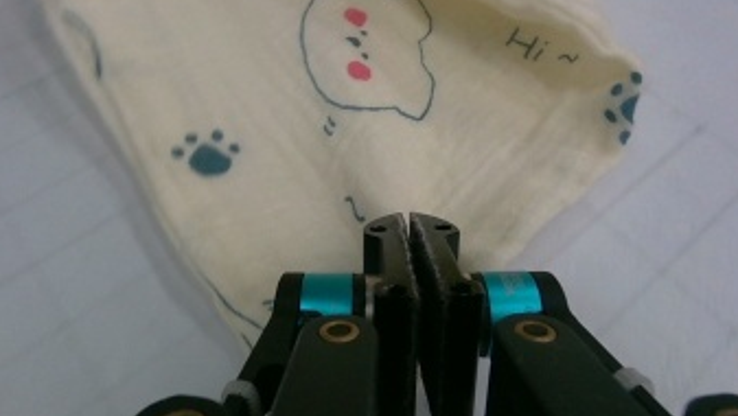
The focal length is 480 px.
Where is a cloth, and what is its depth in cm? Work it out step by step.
Pixel: (320, 101)
Endpoints: (128, 160), (616, 160)
Size in the image = 616 - 128 = 488 px
Real size ≈ 13.3 cm
Distance = focal length * real size / size in the image = 480 * 13.3 / 488 = 13.1 cm
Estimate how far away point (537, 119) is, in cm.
12.4
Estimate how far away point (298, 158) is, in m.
0.114
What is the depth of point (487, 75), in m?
0.133
